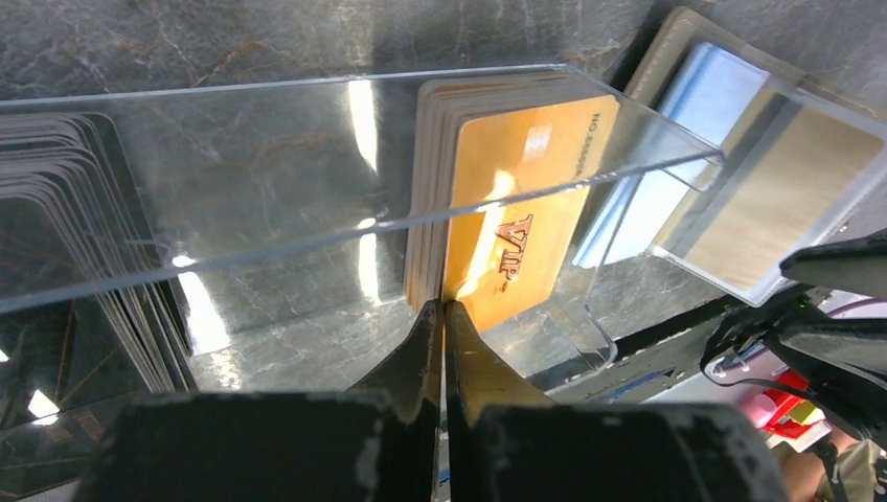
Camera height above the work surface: 119 millimeters.
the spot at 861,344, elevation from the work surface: 104 millimeters.
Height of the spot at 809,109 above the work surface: 25 millimeters.
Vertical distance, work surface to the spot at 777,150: 26 millimeters.
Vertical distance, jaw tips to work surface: 33 millimeters.
